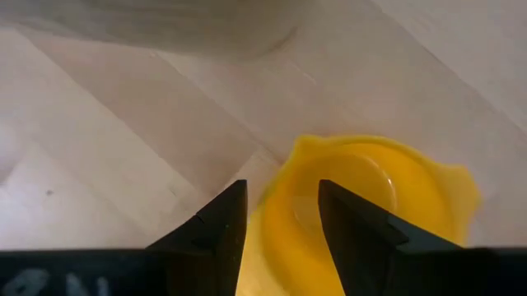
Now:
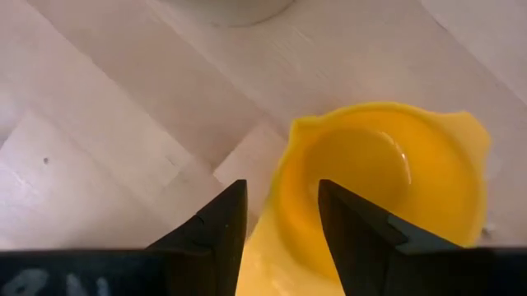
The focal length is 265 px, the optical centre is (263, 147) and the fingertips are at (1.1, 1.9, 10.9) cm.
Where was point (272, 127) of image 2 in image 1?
[270, 157]
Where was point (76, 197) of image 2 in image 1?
[80, 227]
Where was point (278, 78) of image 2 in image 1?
[275, 110]
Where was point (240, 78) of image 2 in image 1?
[237, 111]
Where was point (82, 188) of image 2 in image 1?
[85, 218]
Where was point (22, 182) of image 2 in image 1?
[27, 214]
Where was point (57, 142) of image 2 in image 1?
[58, 175]
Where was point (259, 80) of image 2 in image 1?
[257, 112]
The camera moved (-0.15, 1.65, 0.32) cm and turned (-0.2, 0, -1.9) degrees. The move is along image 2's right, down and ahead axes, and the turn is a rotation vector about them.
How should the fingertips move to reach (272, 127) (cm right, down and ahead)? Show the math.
Match in image 1: (270, 157)
Lens distortion: small
Without the rotation = (270, 157) rotated by (0.2, 0, 1.9) degrees = (270, 156)
Shift in y = 156 − 127 = 29 px
Pixels from centre = 156 − 147 = 9 px
Depth = (focal length × move down − pixels from centre × move ahead) ÷ shift = (265 × 1.65 − 9 × 0.32) ÷ 29 = (437.25 − 2.88) ÷ 29 = 434.37 ÷ 29 = 15.0 cm
Right of the camera = (x − centre x) × depth ÷ focal length = (272 − 263) × 15.0 ÷ 265 = 0.5 cm
Down from the camera = (y − centre y) × depth ÷ focal length = (127 − 147) × 15.0 ÷ 265 = -1.1 cm
From the fingertips = (right, down, depth) − fingertips = (0.5, -1.1, 15.0) − (1.1, 1.9, 10.9) = (-0.6, -3.0, 4.1) cm
If I closed now, would that point be between the fingertips? no
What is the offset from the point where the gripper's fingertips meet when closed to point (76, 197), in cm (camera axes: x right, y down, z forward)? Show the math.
Match in image 1: (80, 227)
Lens distortion: small
Without the rotation = (80, 227) rotated by (0.2, 0, 1.9) degrees = (78, 220)
Shift in y = 220 − 197 = 23 px
Pixels from centre = 220 − 147 = 73 px
Depth = (focal length × move down − pixels from centre × move ahead) ÷ shift = (265 × 1.65 − 73 × 0.32) ÷ 23 = (437.25 − 23.36) ÷ 23 = 413.89 ÷ 23 = 18.0 cm
Right of the camera = (x − centre x) × depth ÷ focal length = (76 − 263) × 18.0 ÷ 265 = -12.7 cm
Down from the camera = (y − centre y) × depth ÷ focal length = (197 − 147) × 18.0 ÷ 265 = 3.4 cm
From the fingertips = (right, down, depth) − fingertips = (-12.7, 3.4, 18.0) − (1.1, 1.9, 10.9) = (-13.8, 1.5, 7.1) cm
If I closed now, would that point be between the fingertips? no
